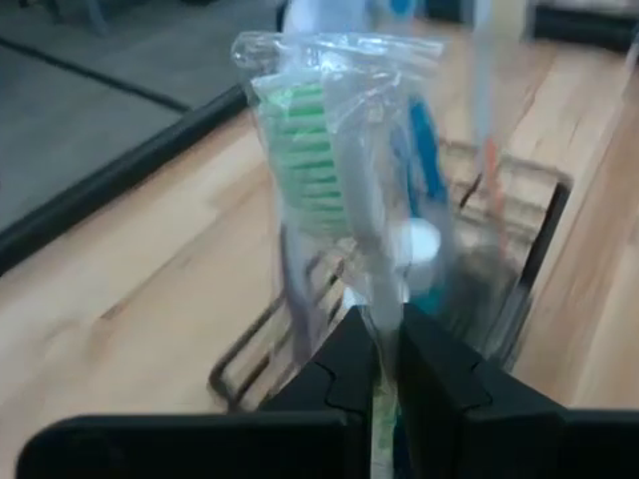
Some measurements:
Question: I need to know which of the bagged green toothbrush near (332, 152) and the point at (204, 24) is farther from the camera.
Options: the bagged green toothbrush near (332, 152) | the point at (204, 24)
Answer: the point at (204, 24)

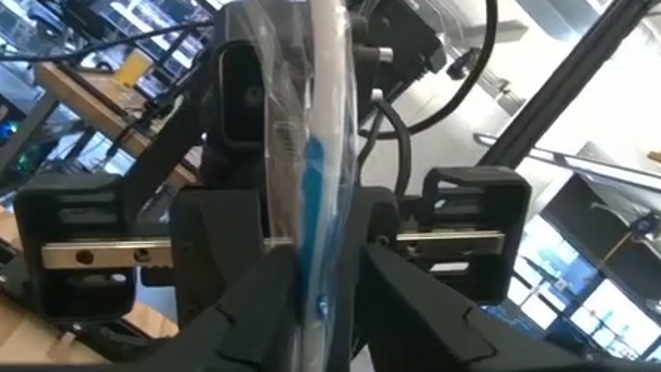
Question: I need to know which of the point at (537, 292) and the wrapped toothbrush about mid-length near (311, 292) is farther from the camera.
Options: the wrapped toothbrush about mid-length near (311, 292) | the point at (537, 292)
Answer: the point at (537, 292)

